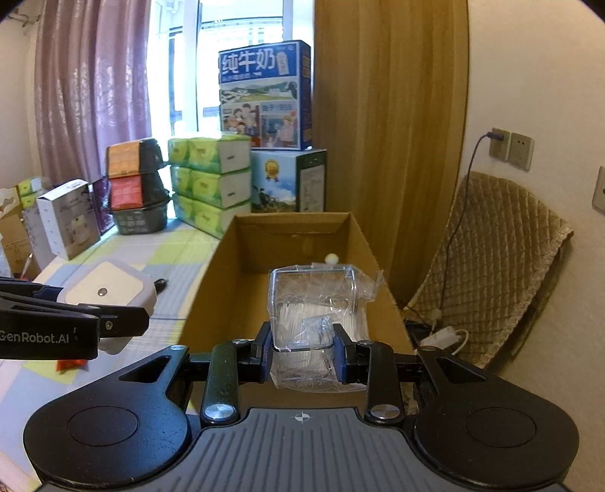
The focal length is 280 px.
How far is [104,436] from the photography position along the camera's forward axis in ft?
0.13

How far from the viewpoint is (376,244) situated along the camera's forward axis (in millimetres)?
942

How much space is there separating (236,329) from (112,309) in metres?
0.31

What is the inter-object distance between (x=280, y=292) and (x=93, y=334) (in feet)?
0.34

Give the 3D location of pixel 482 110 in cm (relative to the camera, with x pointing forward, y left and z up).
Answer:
(64.1, -55.4, 46.2)

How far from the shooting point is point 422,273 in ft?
3.37

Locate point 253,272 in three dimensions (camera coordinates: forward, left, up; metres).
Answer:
(0.563, 0.094, -0.020)

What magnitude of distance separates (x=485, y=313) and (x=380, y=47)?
78.1 centimetres

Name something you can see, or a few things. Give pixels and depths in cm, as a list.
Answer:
- cardboard box (212,303): 35.9 cm
- night light (110,288): 16.7 cm

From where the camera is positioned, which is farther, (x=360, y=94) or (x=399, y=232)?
(x=399, y=232)

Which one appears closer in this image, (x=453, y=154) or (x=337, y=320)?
(x=337, y=320)

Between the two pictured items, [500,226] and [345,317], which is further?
[500,226]

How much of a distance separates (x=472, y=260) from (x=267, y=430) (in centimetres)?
80.7

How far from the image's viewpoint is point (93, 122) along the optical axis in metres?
1.25

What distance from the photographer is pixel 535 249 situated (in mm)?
456

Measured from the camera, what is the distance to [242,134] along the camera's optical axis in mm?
667

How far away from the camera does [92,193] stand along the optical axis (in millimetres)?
643

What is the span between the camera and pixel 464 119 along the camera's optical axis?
2.396 feet
